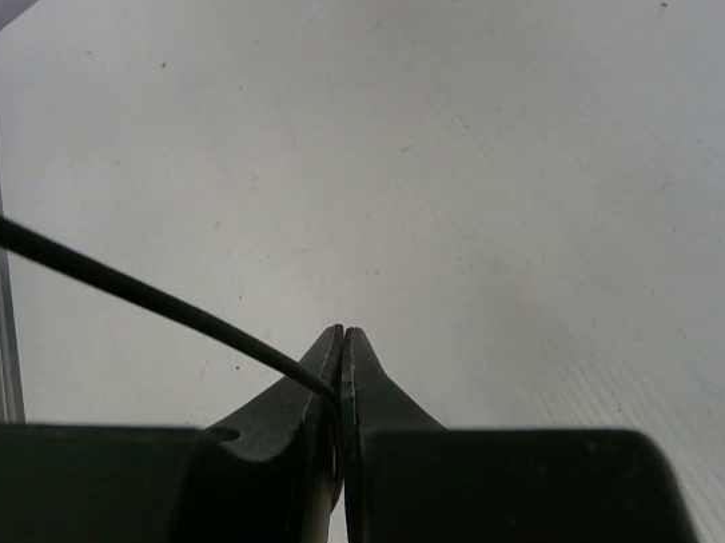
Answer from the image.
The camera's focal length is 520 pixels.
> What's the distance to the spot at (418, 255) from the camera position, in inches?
12.7 inches
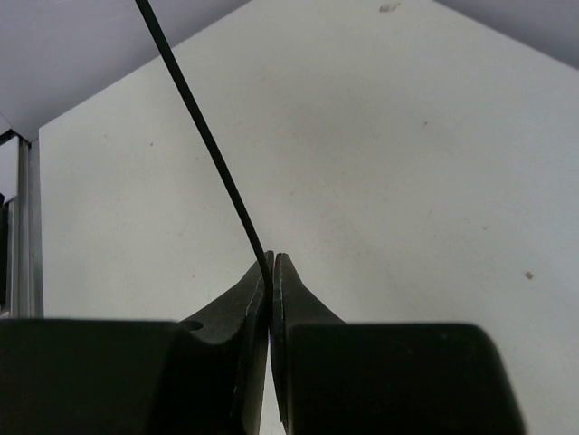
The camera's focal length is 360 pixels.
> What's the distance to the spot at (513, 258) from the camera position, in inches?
12.4 inches
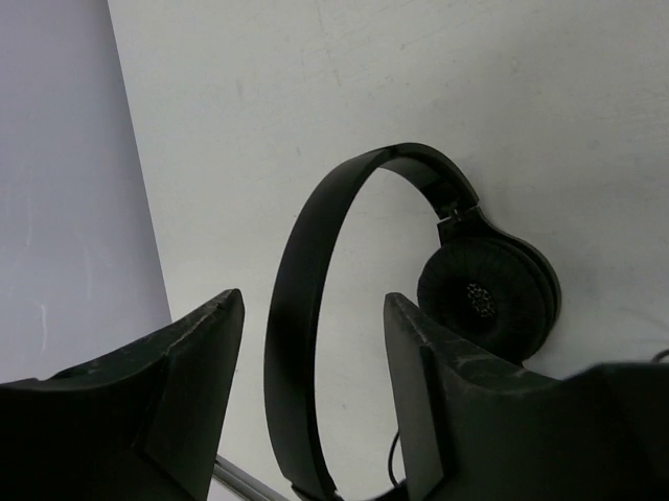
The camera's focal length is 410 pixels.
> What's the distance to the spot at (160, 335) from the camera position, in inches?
3.9 inches
